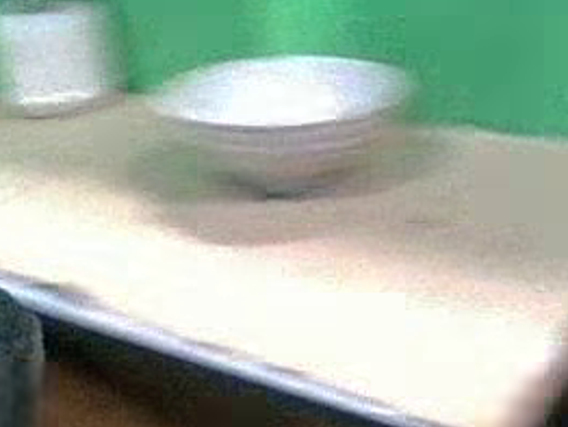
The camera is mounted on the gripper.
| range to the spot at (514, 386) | 13.4 in. |
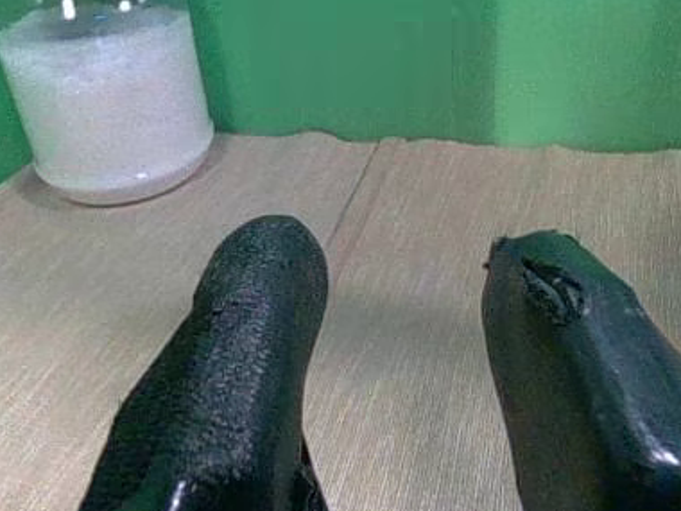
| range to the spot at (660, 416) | 2.4 in. |
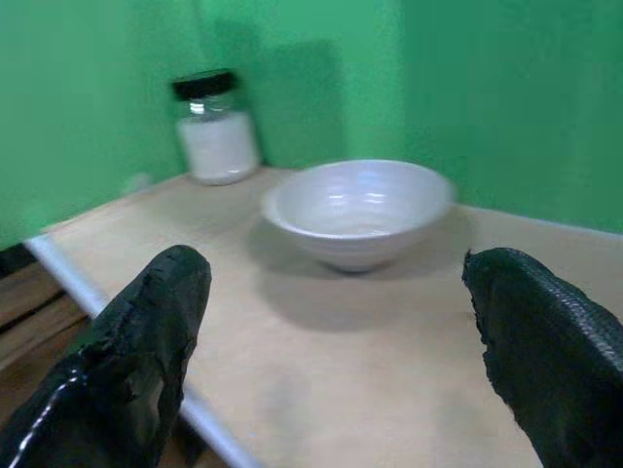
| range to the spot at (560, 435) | 2.6 in. |
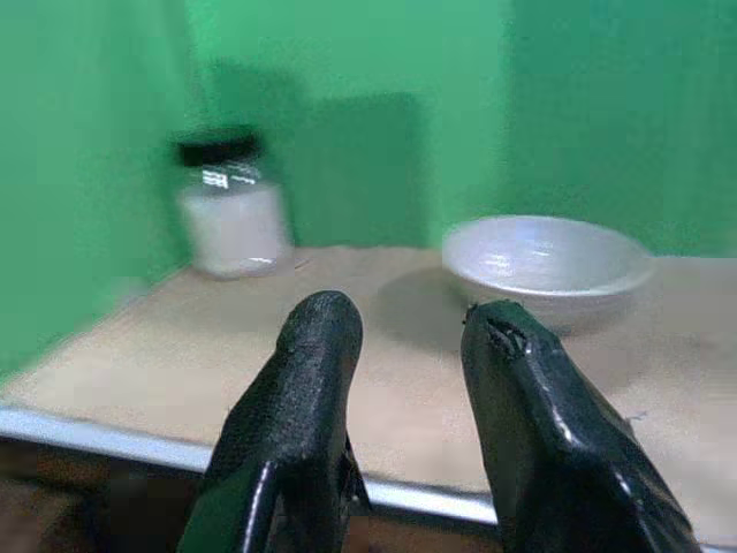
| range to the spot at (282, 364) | 2.8 in. |
